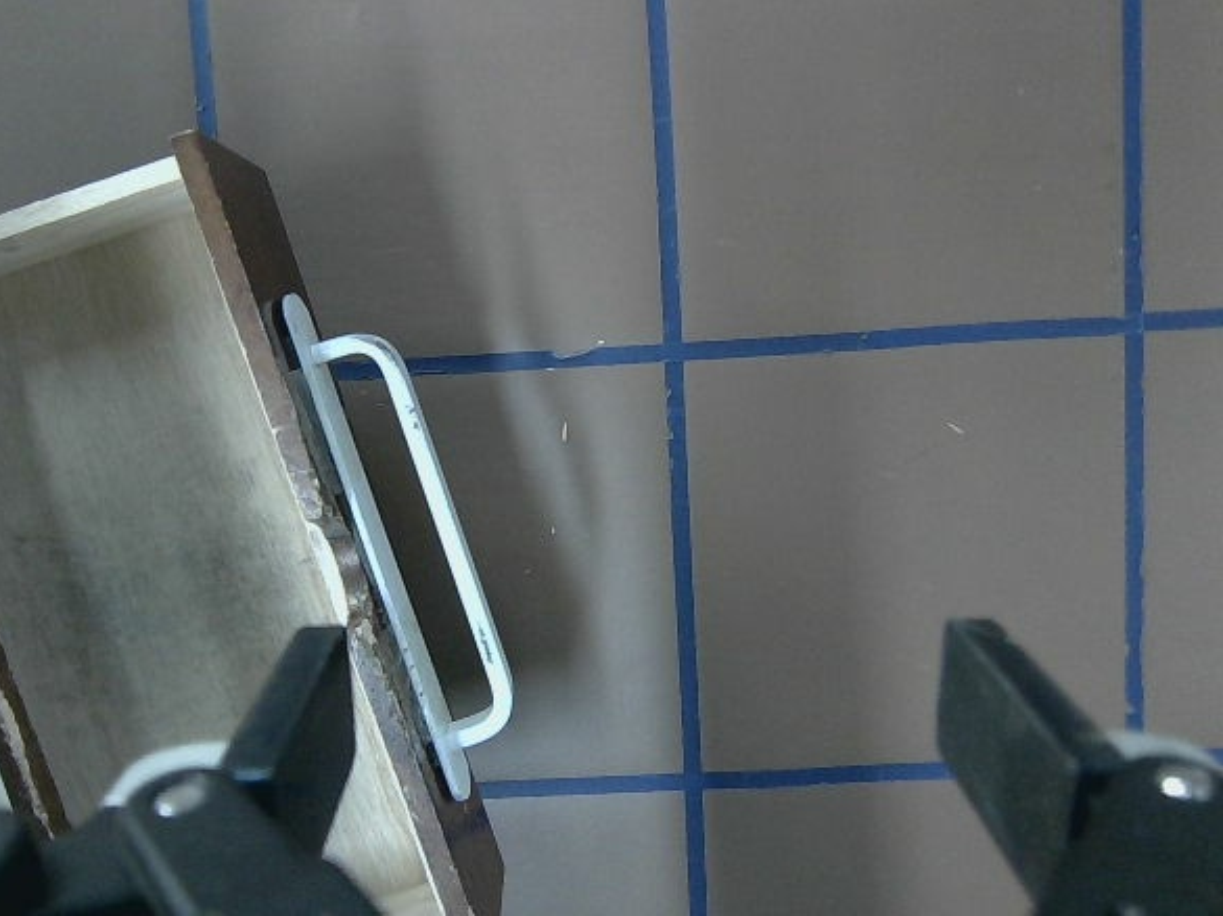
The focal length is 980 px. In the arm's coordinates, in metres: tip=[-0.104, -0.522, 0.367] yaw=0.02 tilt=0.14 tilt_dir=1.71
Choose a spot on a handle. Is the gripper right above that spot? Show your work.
Handle: at (452, 737)
Going straight down, the gripper lands at: (623, 441)
Offset right in the image ~ -0.069 m
Offset up in the image ~ -0.102 m
Image right, in the arm's axes = (cos(yaw), sin(yaw)) = (cos(0.02), sin(0.02)) = (1.000, 0.020)
Image up, in the arm's axes = (-sin(yaw), cos(yaw)) = (-0.020, 1.000)
Move = offset right * image right + offset up * image up = -0.069 * (1.000, 0.020) + (-0.102) * (-0.020, 1.000) = (-0.067, -0.103) m
Target = tip + move = (-0.104, -0.522) + (-0.067, -0.103) = (-0.171, -0.625) m
Length of the move = sqrt((-0.067)**2 + (-0.103)**2) = 0.123 m
Lined up (within 0.02 m)? 0.123 >= 0.02, so no
